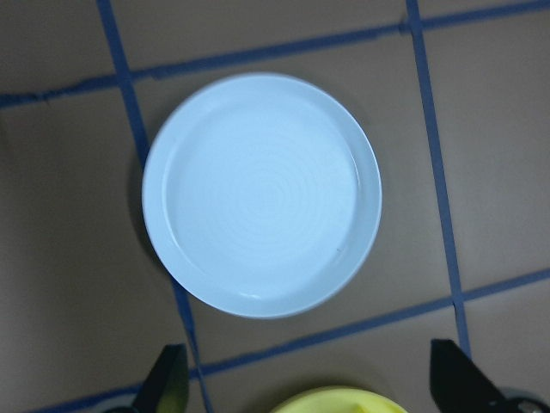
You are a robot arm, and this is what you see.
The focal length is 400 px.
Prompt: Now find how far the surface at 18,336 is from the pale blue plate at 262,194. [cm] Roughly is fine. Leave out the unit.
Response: 22

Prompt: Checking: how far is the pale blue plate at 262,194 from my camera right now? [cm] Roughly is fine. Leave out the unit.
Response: 33

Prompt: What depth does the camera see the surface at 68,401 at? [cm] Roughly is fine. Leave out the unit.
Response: 32

